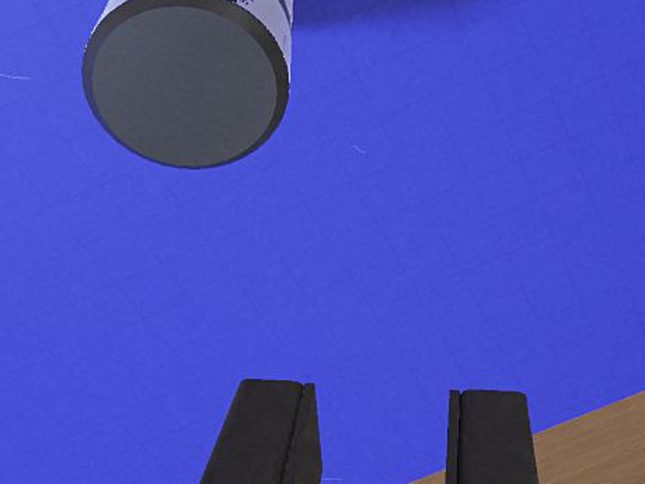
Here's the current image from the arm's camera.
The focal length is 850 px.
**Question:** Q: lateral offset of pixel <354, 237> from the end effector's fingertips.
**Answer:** left 5.3 cm

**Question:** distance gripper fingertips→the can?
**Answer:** 17.8 cm

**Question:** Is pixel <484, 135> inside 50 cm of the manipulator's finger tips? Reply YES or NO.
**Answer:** YES

